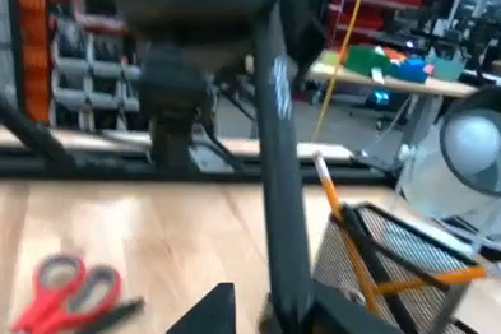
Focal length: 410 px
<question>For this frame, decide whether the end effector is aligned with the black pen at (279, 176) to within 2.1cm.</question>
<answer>No</answer>
